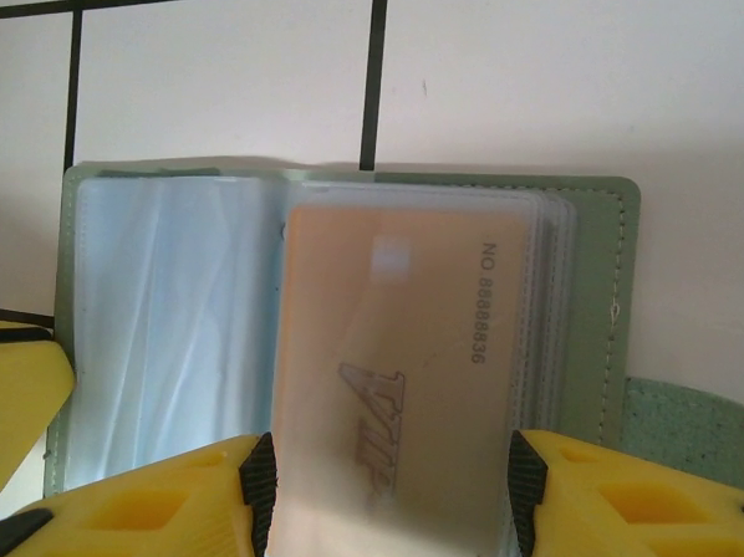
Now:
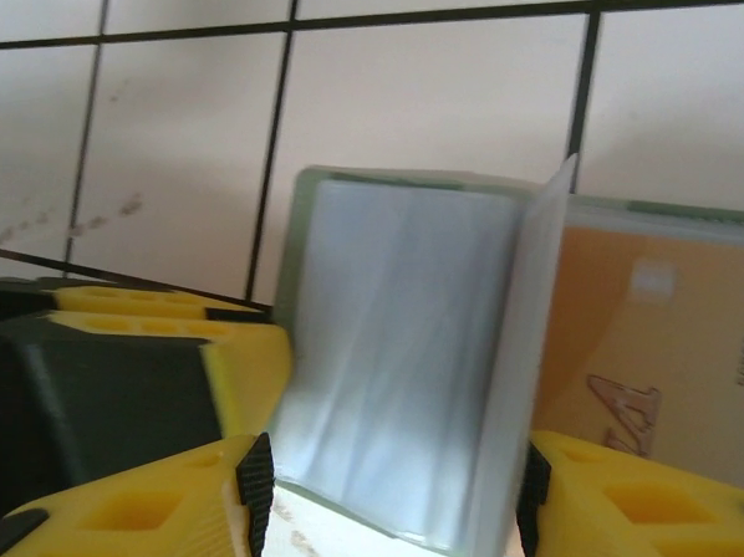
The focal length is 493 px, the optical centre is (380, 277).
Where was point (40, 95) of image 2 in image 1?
out of view
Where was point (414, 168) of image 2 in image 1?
[212, 157]
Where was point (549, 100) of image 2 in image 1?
[342, 74]
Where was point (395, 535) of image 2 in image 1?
hidden
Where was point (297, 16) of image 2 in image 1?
out of view
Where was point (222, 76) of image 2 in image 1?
[10, 64]
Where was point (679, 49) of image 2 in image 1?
[465, 12]
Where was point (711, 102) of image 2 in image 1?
[498, 68]
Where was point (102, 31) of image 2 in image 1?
out of view
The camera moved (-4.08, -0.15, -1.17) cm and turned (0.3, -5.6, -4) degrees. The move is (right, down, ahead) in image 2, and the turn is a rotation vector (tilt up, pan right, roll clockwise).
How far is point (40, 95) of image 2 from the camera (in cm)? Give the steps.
In image 1: out of view, so can't triangulate
Estimated depth ≈ 22.5 cm
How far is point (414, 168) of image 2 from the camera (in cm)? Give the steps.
In image 1: (212, 157)
Lens distortion: small
Without the rotation = (212, 157) rotated by (-0.3, 5.6, 4) degrees = (273, 153)
Shift in x = 273 - 414 = -141 px
Pixels from centre = 273 - 380 = -107 px
Depth = (focal length × move right - pixels from centre × move ahead) / shift = (493 × (-4.08) - (-107) × (-1.17)) / (-141) = (-2011.44 - 125.19) / (-141) = -2136.63 / (-141) = 15.2 cm
